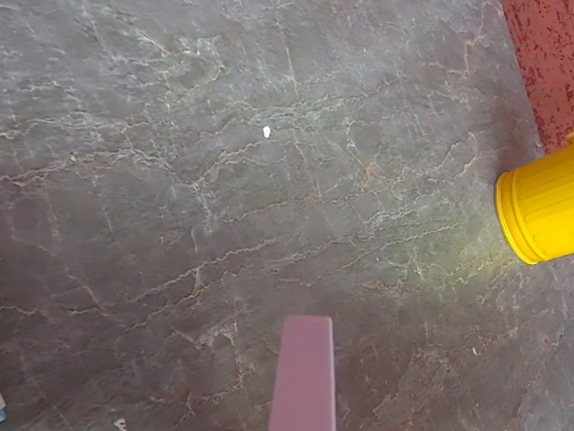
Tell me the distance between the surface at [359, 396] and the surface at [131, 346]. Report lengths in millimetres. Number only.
146
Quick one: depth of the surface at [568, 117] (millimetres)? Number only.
681
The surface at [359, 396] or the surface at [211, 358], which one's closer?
surface at [211, 358]
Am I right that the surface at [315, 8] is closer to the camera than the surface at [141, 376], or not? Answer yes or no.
no
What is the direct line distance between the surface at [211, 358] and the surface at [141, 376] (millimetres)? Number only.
37
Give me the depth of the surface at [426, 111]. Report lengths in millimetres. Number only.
469
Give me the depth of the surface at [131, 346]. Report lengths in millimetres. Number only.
224
